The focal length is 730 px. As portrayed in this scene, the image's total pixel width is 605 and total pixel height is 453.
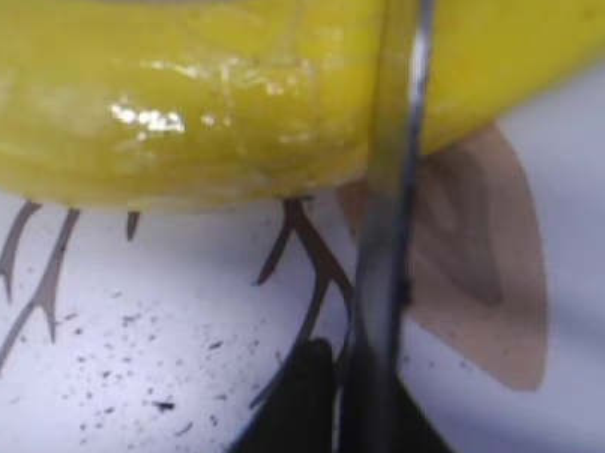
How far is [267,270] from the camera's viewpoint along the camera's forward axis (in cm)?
13.0

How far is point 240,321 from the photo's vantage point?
0.422 feet

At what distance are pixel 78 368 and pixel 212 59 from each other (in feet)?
0.193

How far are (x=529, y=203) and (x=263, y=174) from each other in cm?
5.6

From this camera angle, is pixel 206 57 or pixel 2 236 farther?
pixel 2 236

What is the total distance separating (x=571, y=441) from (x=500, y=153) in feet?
0.175

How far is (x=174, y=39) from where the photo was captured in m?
0.101

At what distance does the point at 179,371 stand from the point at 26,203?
0.126ft

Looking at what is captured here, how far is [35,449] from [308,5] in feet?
0.276

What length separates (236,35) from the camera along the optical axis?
0.102 metres

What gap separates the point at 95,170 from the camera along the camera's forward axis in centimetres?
10.1

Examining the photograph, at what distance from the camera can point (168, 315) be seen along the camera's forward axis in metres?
0.128

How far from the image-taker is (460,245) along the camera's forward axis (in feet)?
0.437

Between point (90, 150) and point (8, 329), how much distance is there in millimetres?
43

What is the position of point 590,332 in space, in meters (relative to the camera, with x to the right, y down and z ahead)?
(0.053, 0.019, 0.134)

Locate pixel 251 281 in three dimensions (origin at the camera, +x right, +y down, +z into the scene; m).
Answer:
(-0.009, 0.010, 0.129)

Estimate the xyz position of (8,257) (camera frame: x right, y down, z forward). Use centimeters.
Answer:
(-4.9, 0.5, 12.6)

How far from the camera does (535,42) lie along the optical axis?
0.358 ft

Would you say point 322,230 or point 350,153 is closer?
point 350,153

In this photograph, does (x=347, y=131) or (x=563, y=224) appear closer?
(x=347, y=131)

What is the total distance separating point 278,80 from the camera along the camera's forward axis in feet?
0.331
